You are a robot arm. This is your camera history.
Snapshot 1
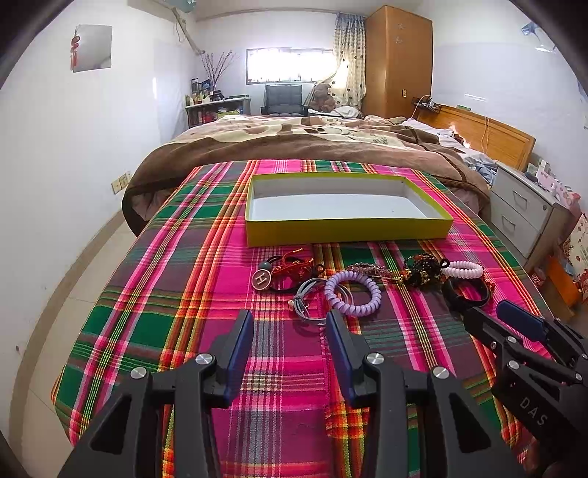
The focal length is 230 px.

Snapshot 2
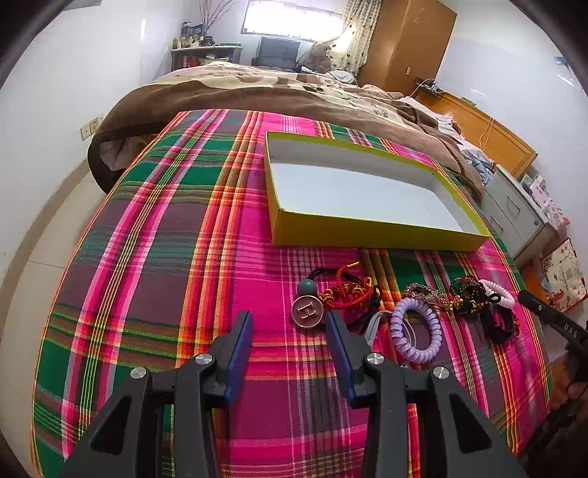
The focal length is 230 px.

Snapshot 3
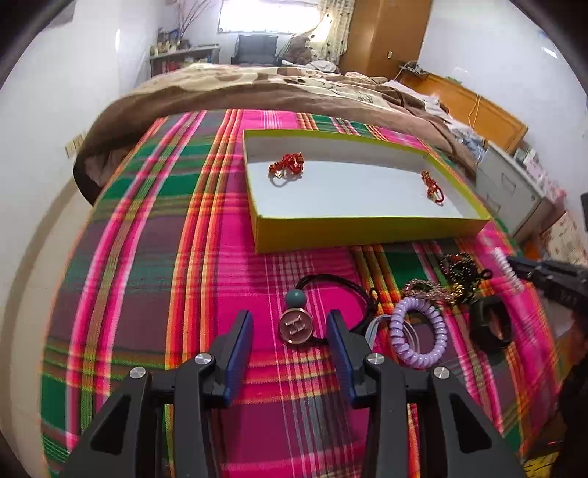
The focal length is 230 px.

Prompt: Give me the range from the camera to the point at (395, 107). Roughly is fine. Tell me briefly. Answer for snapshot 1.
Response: The point at (395, 107) appears at a camera distance of 179cm.

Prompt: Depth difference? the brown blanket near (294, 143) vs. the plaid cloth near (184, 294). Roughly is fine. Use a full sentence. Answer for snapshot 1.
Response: The camera's distance to the brown blanket near (294, 143) is greater than its distance to the plaid cloth near (184, 294) by 65cm.

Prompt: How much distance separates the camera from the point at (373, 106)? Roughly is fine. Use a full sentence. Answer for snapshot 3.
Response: In camera coordinates, the point at (373, 106) has a depth of 81cm.

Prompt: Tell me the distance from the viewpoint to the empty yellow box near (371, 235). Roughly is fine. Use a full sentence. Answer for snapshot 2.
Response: The image puts the empty yellow box near (371, 235) at a depth of 17cm.

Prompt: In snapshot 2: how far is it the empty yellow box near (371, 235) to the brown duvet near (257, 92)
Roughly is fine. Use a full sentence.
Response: The distance separating the empty yellow box near (371, 235) and the brown duvet near (257, 92) is roughly 74cm.

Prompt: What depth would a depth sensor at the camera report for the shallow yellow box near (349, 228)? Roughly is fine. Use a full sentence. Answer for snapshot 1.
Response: The estimated depth of the shallow yellow box near (349, 228) from the camera is 25cm.

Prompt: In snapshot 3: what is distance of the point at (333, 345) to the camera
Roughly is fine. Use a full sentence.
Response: The image puts the point at (333, 345) at a depth of 10cm.

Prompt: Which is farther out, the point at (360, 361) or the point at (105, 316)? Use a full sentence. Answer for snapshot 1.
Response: Seen from the camera, of the point at (360, 361) and the point at (105, 316) the further one is the point at (105, 316).

